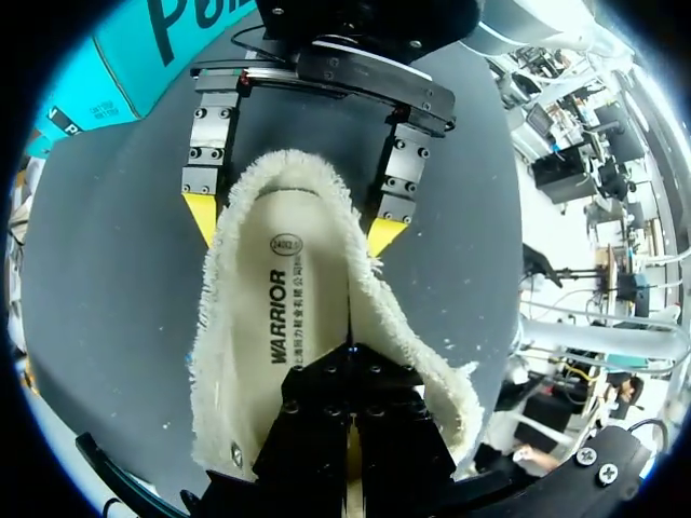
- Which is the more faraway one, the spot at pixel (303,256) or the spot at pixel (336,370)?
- The spot at pixel (303,256)
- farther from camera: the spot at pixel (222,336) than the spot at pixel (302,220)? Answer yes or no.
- No
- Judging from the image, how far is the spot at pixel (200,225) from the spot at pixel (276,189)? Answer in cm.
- 4.5cm
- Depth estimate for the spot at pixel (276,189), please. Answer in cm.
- 11.0cm
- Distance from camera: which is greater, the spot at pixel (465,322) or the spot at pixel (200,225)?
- The spot at pixel (465,322)
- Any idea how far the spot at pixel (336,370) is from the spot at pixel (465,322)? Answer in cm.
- 14.9cm
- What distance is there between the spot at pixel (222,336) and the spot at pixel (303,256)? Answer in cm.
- 5.8cm
